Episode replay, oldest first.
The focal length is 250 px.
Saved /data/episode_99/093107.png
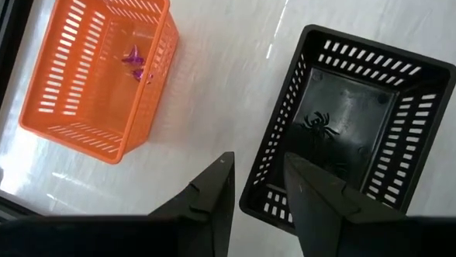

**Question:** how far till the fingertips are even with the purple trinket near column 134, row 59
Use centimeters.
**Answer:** About 18.0 centimetres.

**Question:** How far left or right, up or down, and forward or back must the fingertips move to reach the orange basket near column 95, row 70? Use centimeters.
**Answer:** Left by 17.1 centimetres; up by 1.2 centimetres; forward by 18.9 centimetres.

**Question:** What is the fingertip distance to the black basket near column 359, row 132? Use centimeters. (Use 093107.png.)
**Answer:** About 16.1 centimetres.

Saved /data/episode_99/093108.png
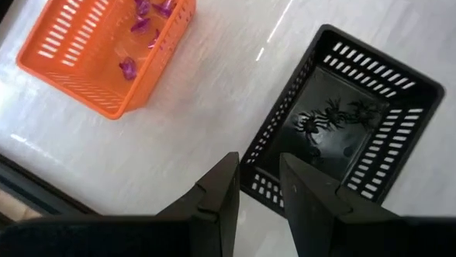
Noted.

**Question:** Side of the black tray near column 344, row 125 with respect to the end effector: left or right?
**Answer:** Right.

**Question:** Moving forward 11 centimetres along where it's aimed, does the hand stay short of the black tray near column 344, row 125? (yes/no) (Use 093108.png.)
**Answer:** Yes.

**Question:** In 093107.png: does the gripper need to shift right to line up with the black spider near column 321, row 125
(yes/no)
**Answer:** Yes.

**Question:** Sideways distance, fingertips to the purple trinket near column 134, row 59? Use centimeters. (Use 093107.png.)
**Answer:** Left by 12.2 centimetres.

